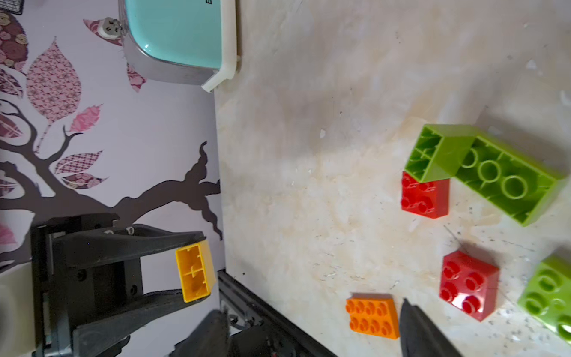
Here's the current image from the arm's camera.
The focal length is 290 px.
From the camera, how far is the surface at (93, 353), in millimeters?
204 millimeters.
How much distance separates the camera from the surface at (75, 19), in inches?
26.7 inches.
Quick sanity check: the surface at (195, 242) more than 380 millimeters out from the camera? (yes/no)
No.
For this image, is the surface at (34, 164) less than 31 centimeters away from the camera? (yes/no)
No.
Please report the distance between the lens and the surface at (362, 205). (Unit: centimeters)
30.7 centimeters.
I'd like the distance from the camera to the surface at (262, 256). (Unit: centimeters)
55.1 centimeters.
